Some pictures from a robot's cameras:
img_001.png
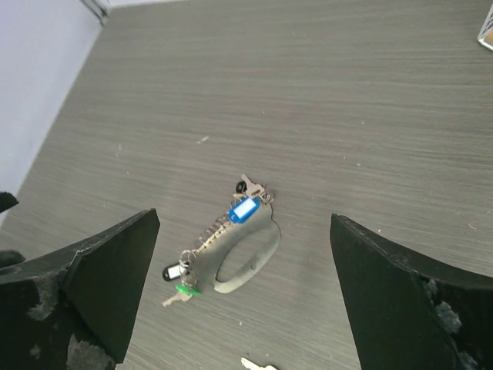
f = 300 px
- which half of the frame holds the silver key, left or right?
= left
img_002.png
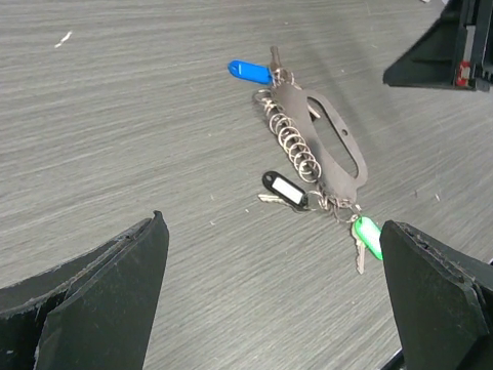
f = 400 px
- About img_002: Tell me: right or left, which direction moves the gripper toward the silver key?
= right
